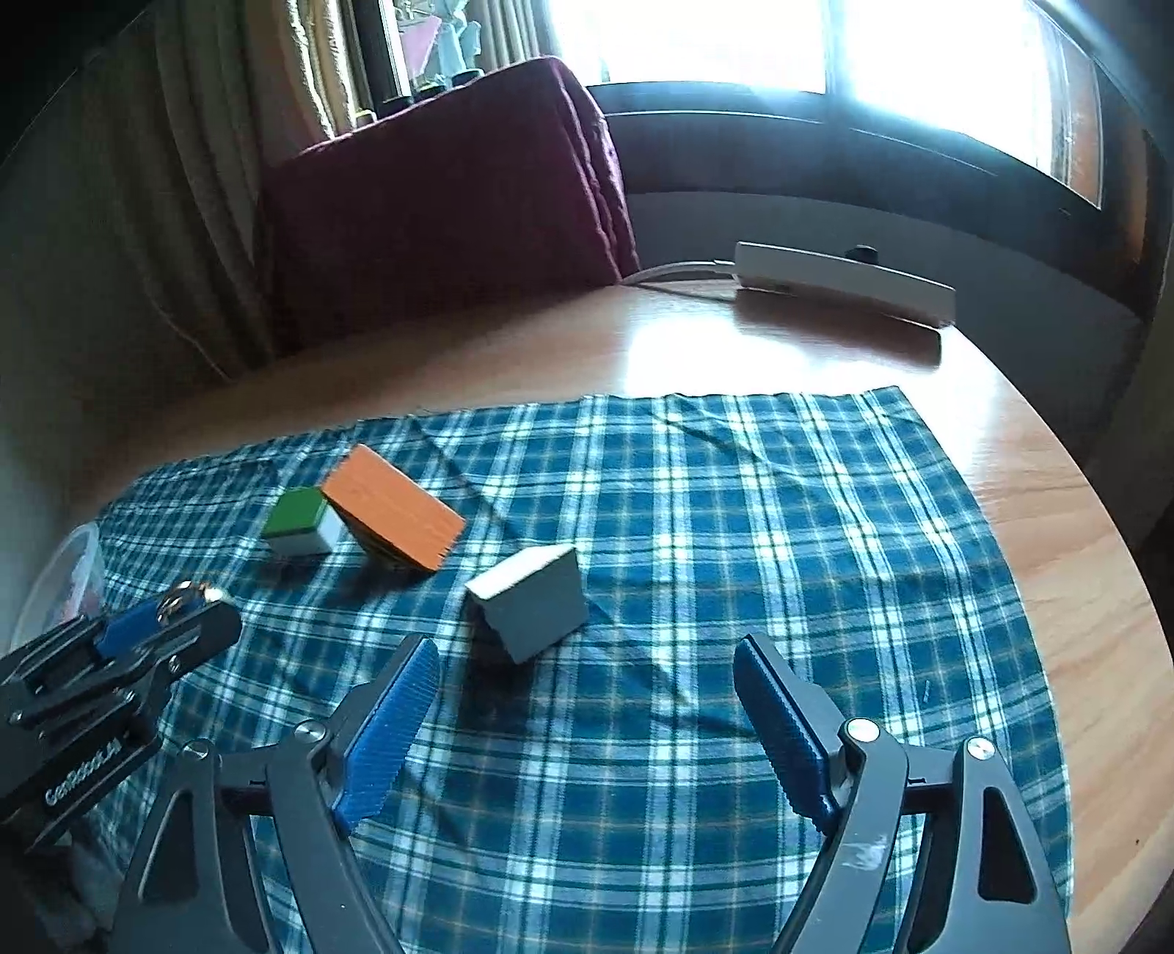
Q1. In this frame rotated by 180 degrees, is the white-topped block located at (x=532, y=597) to the left or right of the white power strip? Return JSON.
A1. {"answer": "right"}

Q2. When painting this scene from back to front, would the white power strip be painted after the orange block located at (x=385, y=508)? Return JSON.
A2. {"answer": "no"}

Q3. In a left-right flipped copy of this picture, which side would the white power strip be on relative to the white-topped block located at (x=532, y=597), right or left? Return JSON.
A3. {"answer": "left"}

Q4. Were the two exactly the same model, which would appear tinier in this gripper's view, the orange block located at (x=385, y=508) or the white power strip? Return JSON.
A4. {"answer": "the white power strip"}

Q5. If this photo were flipped upside down, would the orange block located at (x=385, y=508) appear above the white power strip? Return JSON.
A5. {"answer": "yes"}

Q6. Relative to the orange block located at (x=385, y=508), is steering to the left a move toward or away from it? Return JSON.
A6. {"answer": "toward"}

